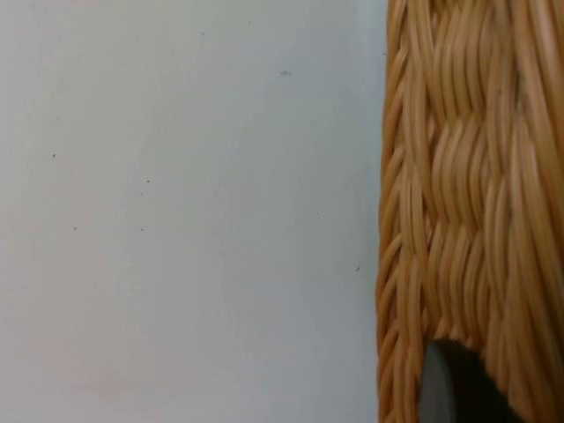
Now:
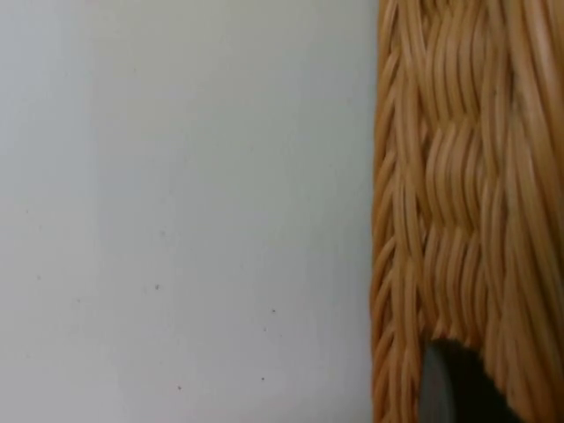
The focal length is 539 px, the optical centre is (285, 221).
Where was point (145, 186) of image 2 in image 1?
[43, 92]
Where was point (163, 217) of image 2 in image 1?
[57, 114]
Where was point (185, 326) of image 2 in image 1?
[79, 193]
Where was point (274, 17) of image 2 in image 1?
out of view
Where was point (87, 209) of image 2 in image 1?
[0, 105]
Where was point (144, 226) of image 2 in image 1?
[44, 120]
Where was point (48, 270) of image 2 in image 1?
out of view
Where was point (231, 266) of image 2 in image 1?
[113, 153]
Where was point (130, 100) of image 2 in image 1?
[29, 32]
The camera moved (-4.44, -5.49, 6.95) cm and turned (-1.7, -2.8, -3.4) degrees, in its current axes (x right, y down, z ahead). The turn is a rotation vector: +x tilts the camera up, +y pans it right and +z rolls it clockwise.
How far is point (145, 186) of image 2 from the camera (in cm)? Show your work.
In image 1: (43, 92)
Lens distortion: small
Corrected for the turn = (43, 92) rotated by (1.7, 2.8, 3.4) degrees = (81, 65)
Disparity in y = 65 − 186 = -121 px
Pixels from centre = 65 − 221 = -156 px
Depth = (focal length × move down − pixels from centre × move ahead) / disparity = (539 × (-5.49) − (-156) × 6.95) / (-121) = (-2959.11 − (-1084.2)) / (-121) = -1874.91 / (-121) = 15.5 cm
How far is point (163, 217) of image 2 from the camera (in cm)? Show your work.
In image 1: (57, 114)
Lens distortion: small
Corrected for the turn = (57, 114) rotated by (1.7, 2.8, 3.4) degrees = (93, 87)
Disparity in y = 87 − 217 = -130 px
Pixels from centre = 87 − 221 = -134 px
Depth = (focal length × move down − pixels from centre × move ahead) / disparity = (539 × (-5.49) − (-134) × 6.95) / (-130) = (-2959.11 − (-931.3)) / (-130) = -2027.81 / (-130) = 15.6 cm
